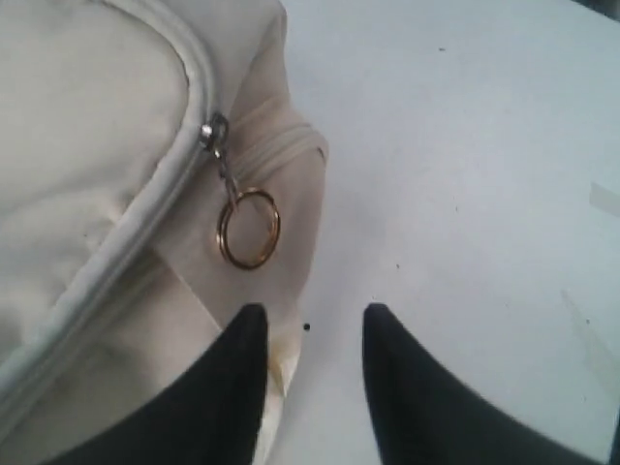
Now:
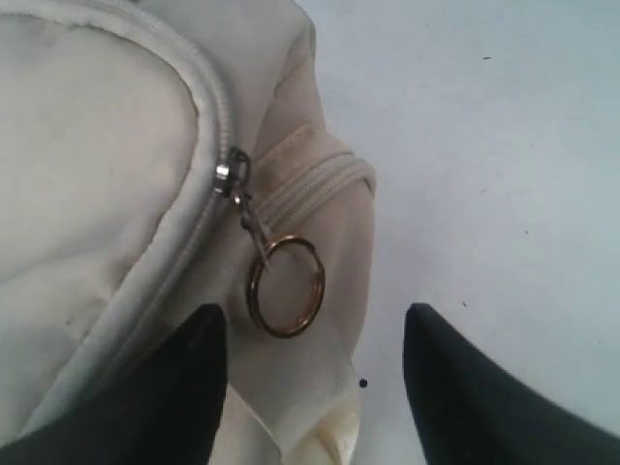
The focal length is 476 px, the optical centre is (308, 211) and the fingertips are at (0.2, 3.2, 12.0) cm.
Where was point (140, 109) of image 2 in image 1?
[142, 77]
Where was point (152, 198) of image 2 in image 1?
[151, 145]
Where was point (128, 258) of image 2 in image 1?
[131, 190]
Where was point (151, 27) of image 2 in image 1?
[155, 8]
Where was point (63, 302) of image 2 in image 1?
[79, 221]
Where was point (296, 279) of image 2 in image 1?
[256, 224]
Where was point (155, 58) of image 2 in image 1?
[156, 34]
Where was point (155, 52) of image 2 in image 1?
[156, 29]
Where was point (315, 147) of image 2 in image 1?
[279, 117]
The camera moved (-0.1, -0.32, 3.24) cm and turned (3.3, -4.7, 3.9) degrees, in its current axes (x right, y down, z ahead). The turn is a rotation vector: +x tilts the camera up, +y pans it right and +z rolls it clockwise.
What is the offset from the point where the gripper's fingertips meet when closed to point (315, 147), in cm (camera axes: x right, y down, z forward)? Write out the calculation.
Same point in image 1: (279, 117)
Lens distortion: small
Corrected for the turn = (279, 117) rotated by (-3.3, 4.7, -3.9) degrees = (313, 146)
Parallax in x = 313 − 315 = -2 px, too small to triangulate
Estimated depth ≈ 15.4 cm
Right of the camera = (x − centre x) × depth ÷ focal length = (315 − 308) × 15.4 ÷ 476 = 0.2 cm
Down from the camera = (y − centre y) × depth ÷ focal length = (147 − 211) × 15.4 ÷ 476 = -2.1 cm
From the fingertips = (right, down, depth) − fingertips = (0.2, -2.1, 15.4) − (0.2, 3.2, 12.0) = (0.0, -5.3, 3.4) cm
If I closed now, would that point be between the fingertips? no
